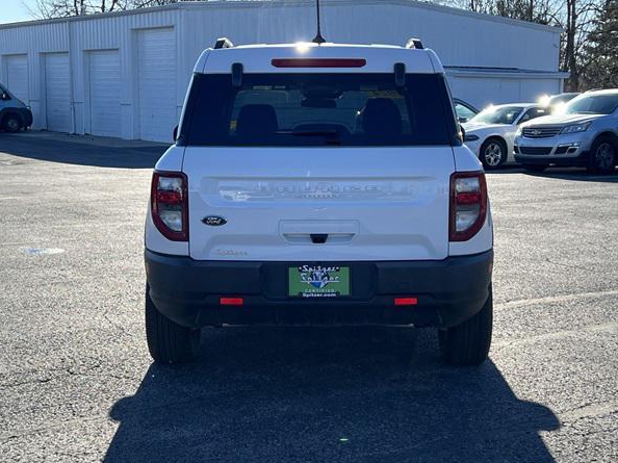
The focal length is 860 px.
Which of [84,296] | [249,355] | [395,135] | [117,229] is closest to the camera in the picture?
[395,135]

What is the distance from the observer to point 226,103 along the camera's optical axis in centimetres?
478

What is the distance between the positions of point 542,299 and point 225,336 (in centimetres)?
273

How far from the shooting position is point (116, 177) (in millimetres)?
17827

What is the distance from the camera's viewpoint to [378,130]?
4.72m

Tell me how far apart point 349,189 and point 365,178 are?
0.35ft

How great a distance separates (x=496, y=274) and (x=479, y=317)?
9.84ft

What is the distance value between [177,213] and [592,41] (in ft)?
152

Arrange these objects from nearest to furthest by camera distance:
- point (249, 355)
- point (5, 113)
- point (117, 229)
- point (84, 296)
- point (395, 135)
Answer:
point (395, 135) < point (249, 355) < point (84, 296) < point (117, 229) < point (5, 113)

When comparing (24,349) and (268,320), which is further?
(24,349)

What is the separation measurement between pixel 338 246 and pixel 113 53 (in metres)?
27.8

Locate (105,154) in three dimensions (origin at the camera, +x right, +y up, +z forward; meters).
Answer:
(-5.71, 2.16, 24.16)

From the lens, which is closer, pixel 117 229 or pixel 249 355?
pixel 249 355

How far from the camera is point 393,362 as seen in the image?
17.7 feet

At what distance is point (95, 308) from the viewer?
6686 millimetres

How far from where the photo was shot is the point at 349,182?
4506 mm

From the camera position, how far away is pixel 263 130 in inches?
186

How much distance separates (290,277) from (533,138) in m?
14.3

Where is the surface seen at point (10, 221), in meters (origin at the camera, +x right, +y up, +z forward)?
(-3.96, 0.14, 11.44)

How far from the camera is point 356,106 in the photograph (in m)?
5.06

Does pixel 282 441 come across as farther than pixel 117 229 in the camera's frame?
No

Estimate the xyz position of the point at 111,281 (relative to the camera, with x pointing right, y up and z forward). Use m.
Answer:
(-1.76, -0.45, 7.68)

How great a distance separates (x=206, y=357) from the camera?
5.51m
